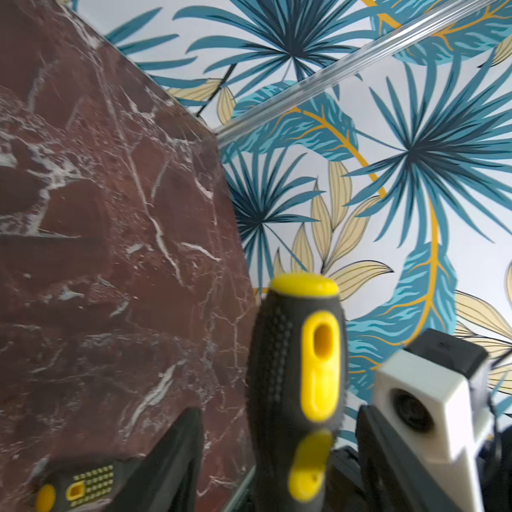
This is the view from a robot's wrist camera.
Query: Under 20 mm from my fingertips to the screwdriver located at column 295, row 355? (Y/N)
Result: N
